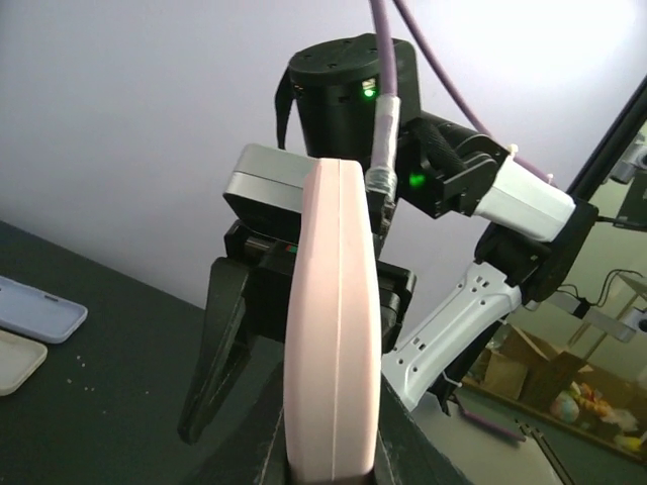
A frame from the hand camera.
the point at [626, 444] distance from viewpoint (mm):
3431
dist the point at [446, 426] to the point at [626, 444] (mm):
3875
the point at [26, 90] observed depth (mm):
662
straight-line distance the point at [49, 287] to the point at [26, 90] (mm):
351
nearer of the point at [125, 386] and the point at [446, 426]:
point at [125, 386]
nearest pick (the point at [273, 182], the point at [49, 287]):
point at [273, 182]
